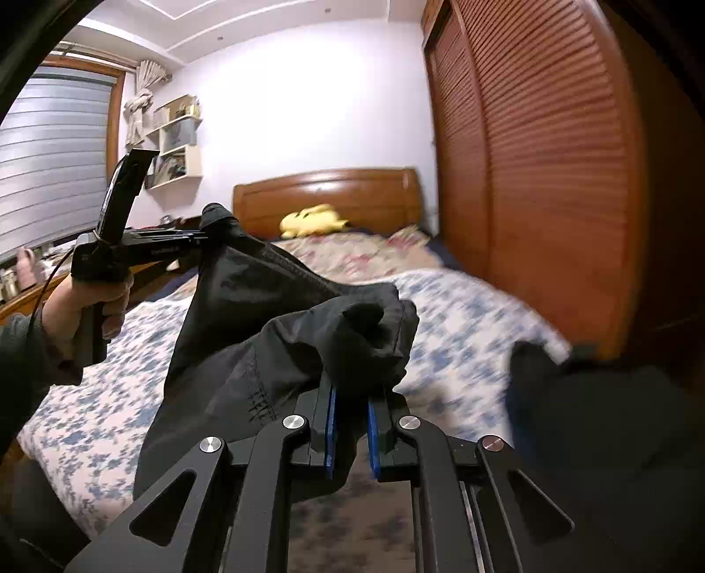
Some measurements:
Would the bed at pixel <463, 304> be farther from the viewpoint than the spot at pixel <194, 220>? True or false?
Answer:
False.
Calculate the distance from the bed at pixel <463, 304> to the spot at pixel <505, 504>. [centimeters] A rough figure will do. Answer in a sentence.
Answer:
Going straight from the bed at pixel <463, 304> to the spot at pixel <505, 504> covers 63 centimeters.
The spot at pixel <326, 503> is how far from the camera in centimeters? A rough figure will do. Answer in a sentence.
Answer:
The distance from the camera to the spot at pixel <326, 503> is 23 centimeters.
how far the spot at pixel <388, 125> from the spot at pixel <276, 66>
[centimeters] A rough figure will do. Answer in a sentence.
Answer:
The distance from the spot at pixel <388, 125> to the spot at pixel <276, 66> is 110 centimeters.
Please compare the spot at pixel <320, 66> and the spot at pixel <505, 504> and say which is nearer to the camera. Answer in a sentence.
Answer:
When the spot at pixel <320, 66> and the spot at pixel <505, 504> are compared by distance to the camera, the closer is the spot at pixel <505, 504>.
